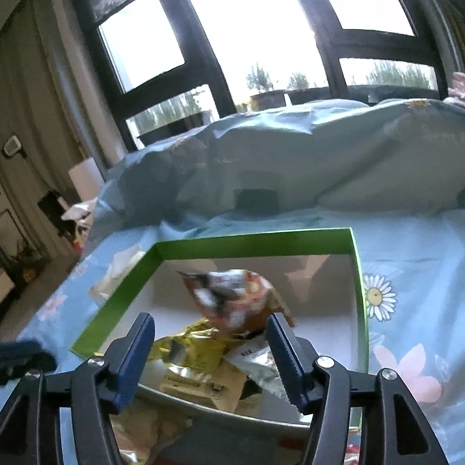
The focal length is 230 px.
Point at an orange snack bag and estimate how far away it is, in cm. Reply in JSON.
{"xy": [236, 296], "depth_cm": 18.6}
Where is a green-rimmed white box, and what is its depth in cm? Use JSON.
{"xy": [251, 240], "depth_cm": 27.6}
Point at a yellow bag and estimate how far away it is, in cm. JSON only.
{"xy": [194, 345], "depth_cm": 18.6}
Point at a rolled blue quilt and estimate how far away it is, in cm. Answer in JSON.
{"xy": [288, 161], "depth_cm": 42.2}
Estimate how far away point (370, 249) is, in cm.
26.9
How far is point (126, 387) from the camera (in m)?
0.071
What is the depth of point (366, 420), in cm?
5.4
